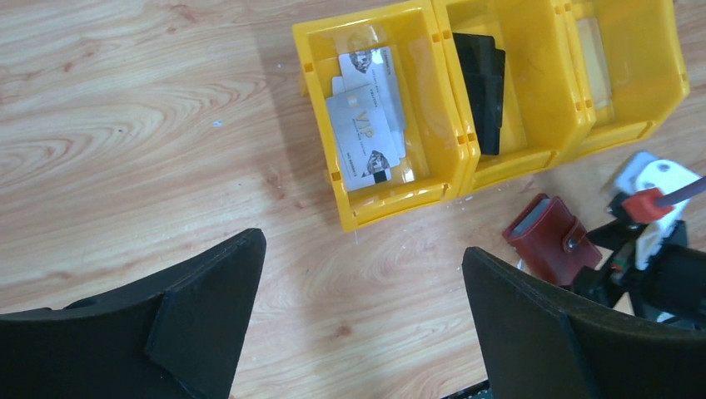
**What is the distance between the camera and point x=689, y=25? Use a full sentence.**
The camera is separated from point x=689, y=25 by 17.1 in.

**From the camera's point of view, is point x=302, y=304 more than 20 in away? True or false?**
False

**Which is closest to the camera between point x=510, y=357 and point x=278, y=286? Use a full sentence.**
Weighing point x=510, y=357 against point x=278, y=286 for camera distance, the nearer is point x=510, y=357.

**Taking depth into account, what's the distance between point x=689, y=25 and point x=526, y=105? Use a full sentence.**
Point x=689, y=25 and point x=526, y=105 are 10.0 in apart.

**Now find how far point x=302, y=304 is from point x=510, y=357. Use a full sentence.**
The Euclidean distance from point x=510, y=357 to point x=302, y=304 measures 11.5 in.

